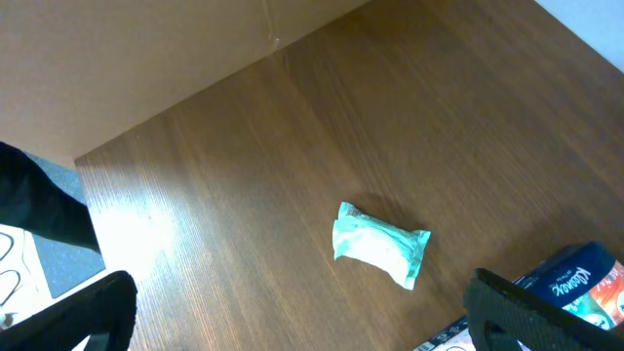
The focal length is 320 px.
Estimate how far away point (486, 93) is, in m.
0.48
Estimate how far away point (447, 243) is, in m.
0.41
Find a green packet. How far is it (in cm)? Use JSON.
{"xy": [369, 240], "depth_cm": 38.9}
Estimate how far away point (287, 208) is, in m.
0.46
